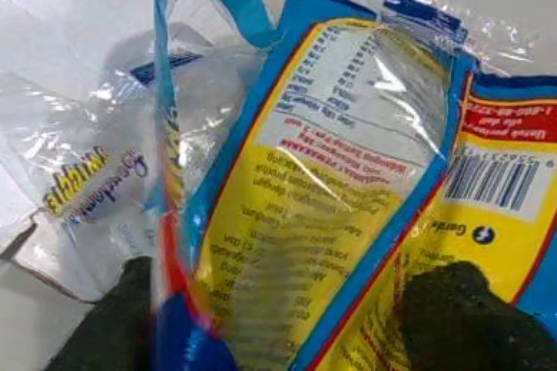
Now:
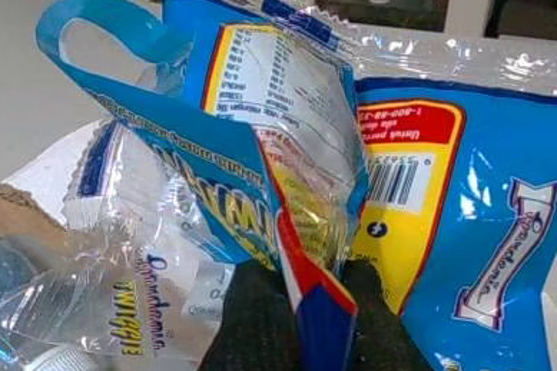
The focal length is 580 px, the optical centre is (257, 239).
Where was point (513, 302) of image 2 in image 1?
moved
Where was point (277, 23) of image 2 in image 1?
moved
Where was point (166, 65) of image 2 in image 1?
moved
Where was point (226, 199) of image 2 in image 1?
moved
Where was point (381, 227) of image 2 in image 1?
moved
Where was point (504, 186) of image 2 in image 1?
moved
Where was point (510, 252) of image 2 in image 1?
moved
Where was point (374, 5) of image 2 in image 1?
out of view
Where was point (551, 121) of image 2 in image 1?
moved
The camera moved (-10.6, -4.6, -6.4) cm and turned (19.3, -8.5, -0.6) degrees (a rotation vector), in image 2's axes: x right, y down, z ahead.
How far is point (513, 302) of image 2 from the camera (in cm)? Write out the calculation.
In image 1: it moved, so can't triangulate
Estimated depth ≈ 12.1 cm
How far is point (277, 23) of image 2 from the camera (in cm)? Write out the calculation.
In image 1: it moved, so can't triangulate
Estimated depth ≈ 13.0 cm
